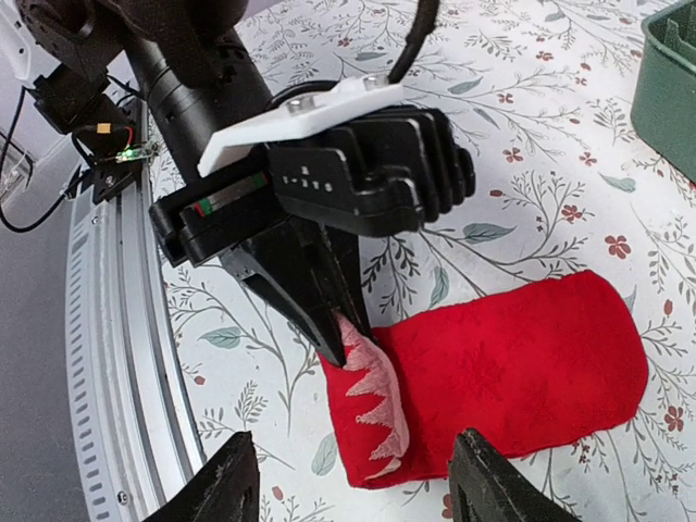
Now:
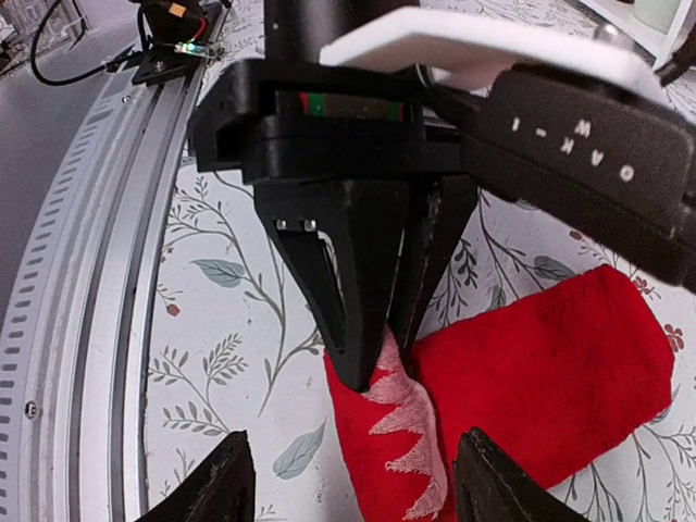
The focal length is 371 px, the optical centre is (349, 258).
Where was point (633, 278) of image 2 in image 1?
[561, 209]
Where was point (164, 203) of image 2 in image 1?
[161, 299]
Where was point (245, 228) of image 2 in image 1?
[229, 297]
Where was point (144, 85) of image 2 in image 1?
[104, 202]
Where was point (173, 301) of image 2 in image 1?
[197, 374]
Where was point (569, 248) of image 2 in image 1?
[492, 207]
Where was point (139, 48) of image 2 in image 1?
[86, 166]
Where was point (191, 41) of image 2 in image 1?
[128, 148]
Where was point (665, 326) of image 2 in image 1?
[605, 240]
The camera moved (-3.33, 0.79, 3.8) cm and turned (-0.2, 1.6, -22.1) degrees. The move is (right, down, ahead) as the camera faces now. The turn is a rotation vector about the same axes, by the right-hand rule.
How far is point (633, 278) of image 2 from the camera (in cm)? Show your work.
Same point in image 1: (561, 209)
Lens distortion: too large to triangulate
Depth ≈ 16.7 cm
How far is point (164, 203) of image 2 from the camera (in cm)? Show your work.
Same point in image 1: (161, 299)
Lens distortion: too large to triangulate
Depth ≈ 21.4 cm
